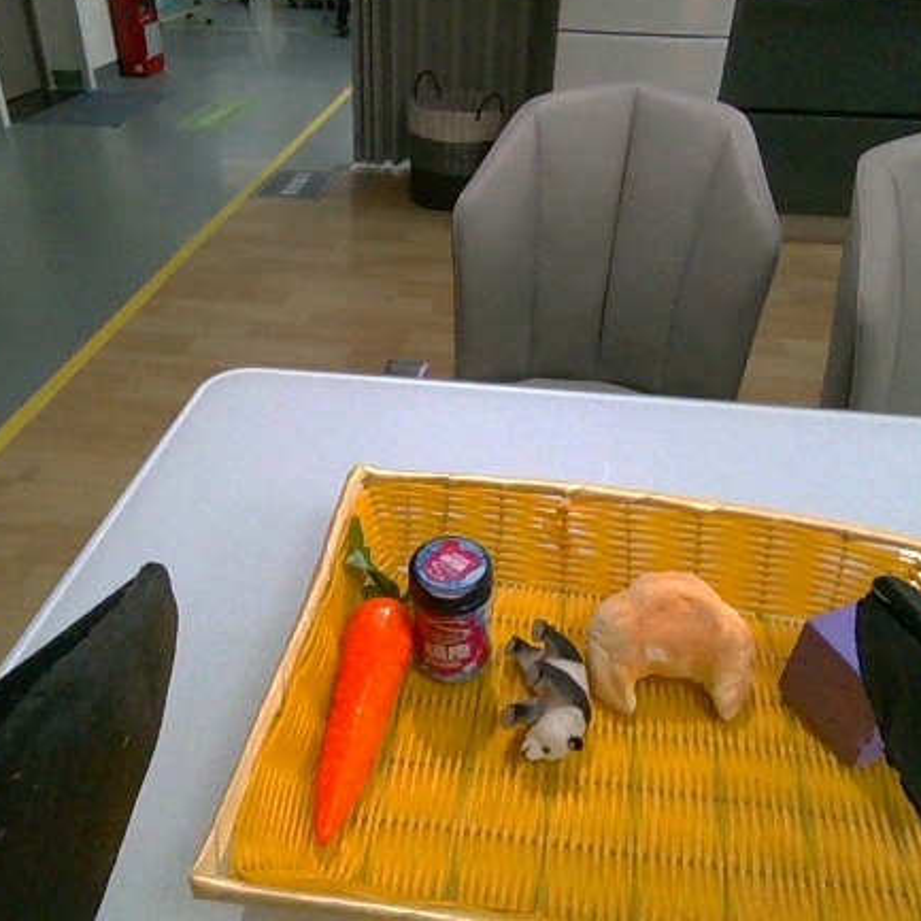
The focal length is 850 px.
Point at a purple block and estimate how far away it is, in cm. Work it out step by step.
Pixel: (819, 681)
Edges: (812, 619), (840, 760)
Size in pixels = √((840 - 812)² + (760 - 619)²) = 144 px
Physical size ≈ 7.8 cm
Depth = focal length · physical size / size in pixels = 850 · 7.8 / 144 = 46.0 cm
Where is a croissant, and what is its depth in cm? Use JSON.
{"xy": [671, 641], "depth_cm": 47.5}
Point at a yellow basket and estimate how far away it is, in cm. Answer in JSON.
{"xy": [286, 836], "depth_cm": 39.6}
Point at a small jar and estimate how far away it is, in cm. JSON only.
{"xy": [451, 609], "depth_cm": 45.4}
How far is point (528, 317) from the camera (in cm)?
110.2
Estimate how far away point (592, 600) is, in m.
0.559
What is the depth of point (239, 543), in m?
0.636
